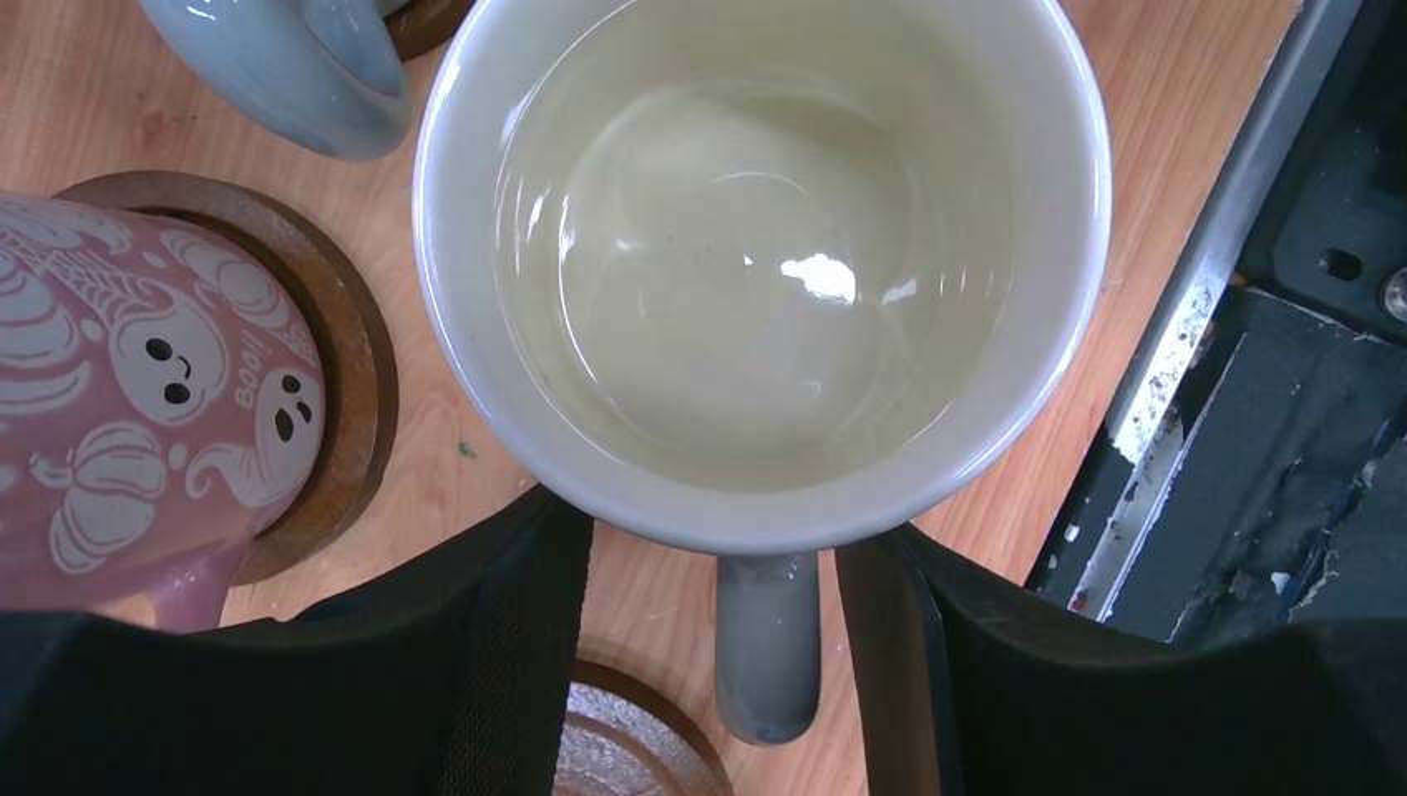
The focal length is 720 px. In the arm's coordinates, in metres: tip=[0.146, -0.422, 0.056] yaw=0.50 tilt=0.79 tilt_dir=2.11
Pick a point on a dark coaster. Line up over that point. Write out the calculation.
Dark coaster: pixel (417, 37)
Spot straight below the gripper: (712, 494)
Offset right in the image ≈ -0.076 m
Offset up in the image ≈ 0.105 m
Image right, in the arm's axes = (cos(yaw), sin(yaw)) = (cos(0.50), sin(0.50)) = (0.878, 0.479)
Image up, in the arm's axes = (-sin(yaw), cos(yaw)) = (-0.479, 0.878)
Move = offset right × image right + offset up × image up = -0.076 × (0.878, 0.479) + 0.105 × (-0.479, 0.878) = (-0.117, 0.056) m
Goal = tip + move = (0.146, -0.422) + (-0.117, 0.056) = (0.029, -0.366) m
Length of the move = √((-0.117)² + 0.056²) = 0.130 m
Already lined up (within 0.02 m)? 0.130 ≥ 0.02, so no
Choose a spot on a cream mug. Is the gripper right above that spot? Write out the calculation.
Cream mug: pixel (764, 198)
Spot straight below the gripper: (712, 494)
Offset right in the image ≈ 0.010 m
Offset up in the image ≈ 0.055 m
Image right, in the arm's axes = (cos(yaw), sin(yaw)) = (cos(0.50), sin(0.50)) = (0.878, 0.479)
Image up, in the arm's axes = (-sin(yaw), cos(yaw)) = (-0.479, 0.878)
Move = offset right × image right + offset up × image up = 0.010 × (0.878, 0.479) + 0.055 × (-0.479, 0.878) = (-0.018, 0.053) m
Goal = tip + move = (0.146, -0.422) + (-0.018, 0.053) = (0.128, -0.369) m
Length of the move = √((-0.018)² + 0.053²) = 0.056 m
Lined up (within 0.02 m)? 0.056 ≥ 0.02, so no
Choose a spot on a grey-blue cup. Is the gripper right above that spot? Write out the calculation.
Grey-blue cup: pixel (296, 58)
Spot straight below the gripper: (712, 494)
Offset right in the image ≈ -0.064 m
Offset up in the image ≈ 0.073 m
Image right, in the arm's axes = (cos(yaw), sin(yaw)) = (cos(0.50), sin(0.50)) = (0.878, 0.479)
Image up, in the arm's axes = (-sin(yaw), cos(yaw)) = (-0.479, 0.878)
Move = offset right × image right + offset up × image up = -0.064 × (0.878, 0.479) + 0.073 × (-0.479, 0.878) = (-0.091, 0.033) m
Goal = tip + move = (0.146, -0.422) + (-0.091, 0.033) = (0.055, -0.389) m
Length of the move = √((-0.091)² + 0.033²) = 0.097 m
Lined up (within 0.02 m)? 0.097 ≥ 0.02, so no
